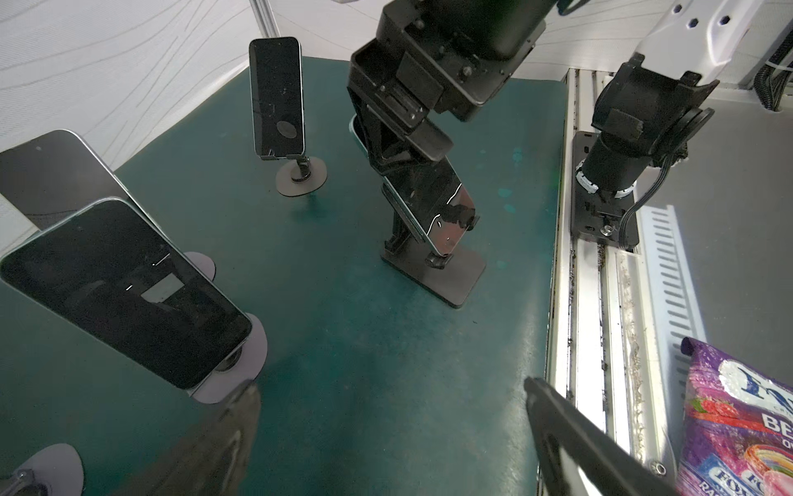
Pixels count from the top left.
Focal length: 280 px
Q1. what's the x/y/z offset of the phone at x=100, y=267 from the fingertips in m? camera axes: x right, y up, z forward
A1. (-0.191, 0.033, 0.086)

